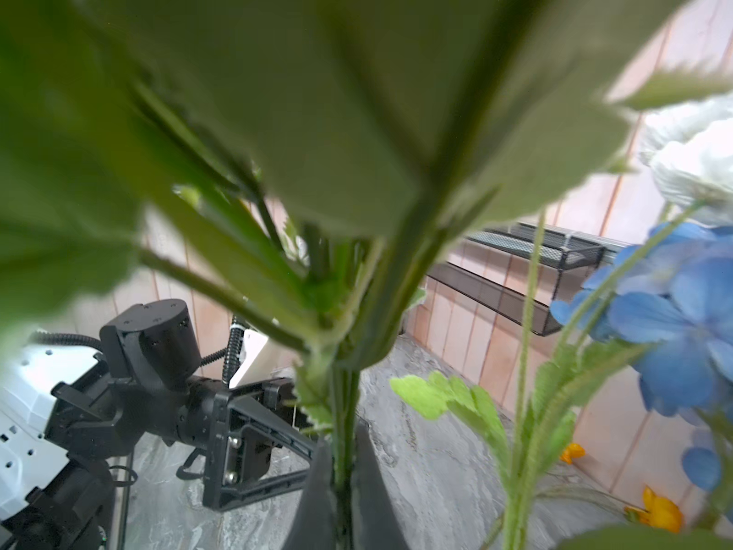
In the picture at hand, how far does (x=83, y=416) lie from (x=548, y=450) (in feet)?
1.179

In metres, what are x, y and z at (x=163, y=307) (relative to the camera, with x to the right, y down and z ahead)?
(-0.193, 0.028, 0.273)

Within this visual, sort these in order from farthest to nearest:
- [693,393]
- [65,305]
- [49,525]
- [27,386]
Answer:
[49,525] > [27,386] > [693,393] > [65,305]

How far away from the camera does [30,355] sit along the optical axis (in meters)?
0.259

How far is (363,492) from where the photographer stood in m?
0.068

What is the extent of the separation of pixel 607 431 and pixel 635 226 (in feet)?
1.100

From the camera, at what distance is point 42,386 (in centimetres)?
25.1

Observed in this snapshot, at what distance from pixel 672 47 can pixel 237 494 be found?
0.727 metres

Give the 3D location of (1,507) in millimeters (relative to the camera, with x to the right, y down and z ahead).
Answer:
(-376, 225, 283)

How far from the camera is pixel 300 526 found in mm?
60

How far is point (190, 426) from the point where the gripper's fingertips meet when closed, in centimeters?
22.7

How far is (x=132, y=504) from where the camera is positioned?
0.446m

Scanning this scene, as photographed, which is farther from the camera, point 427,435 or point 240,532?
point 427,435

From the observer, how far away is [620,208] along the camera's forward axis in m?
0.537

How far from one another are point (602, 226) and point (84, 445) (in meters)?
0.755

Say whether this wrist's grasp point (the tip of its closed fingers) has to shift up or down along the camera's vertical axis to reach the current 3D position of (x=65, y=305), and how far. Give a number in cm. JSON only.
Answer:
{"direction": "up", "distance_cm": 4.3}

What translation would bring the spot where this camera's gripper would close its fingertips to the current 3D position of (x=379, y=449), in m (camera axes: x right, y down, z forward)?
(0.031, 0.257, 0.491)

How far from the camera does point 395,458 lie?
1.885 ft

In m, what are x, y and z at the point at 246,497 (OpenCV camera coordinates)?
(-0.081, 0.138, 0.199)

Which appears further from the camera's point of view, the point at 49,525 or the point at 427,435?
the point at 427,435

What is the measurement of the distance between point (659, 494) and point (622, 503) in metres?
0.053

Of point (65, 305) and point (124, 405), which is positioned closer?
point (65, 305)

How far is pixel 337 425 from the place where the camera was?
3.17 inches

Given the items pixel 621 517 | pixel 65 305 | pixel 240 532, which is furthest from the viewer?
pixel 621 517

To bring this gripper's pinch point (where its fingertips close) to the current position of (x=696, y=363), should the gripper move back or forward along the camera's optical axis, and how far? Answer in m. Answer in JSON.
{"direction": "forward", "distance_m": 0.028}

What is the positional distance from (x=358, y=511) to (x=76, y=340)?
1.236 ft

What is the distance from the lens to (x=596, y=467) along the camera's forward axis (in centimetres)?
60.5
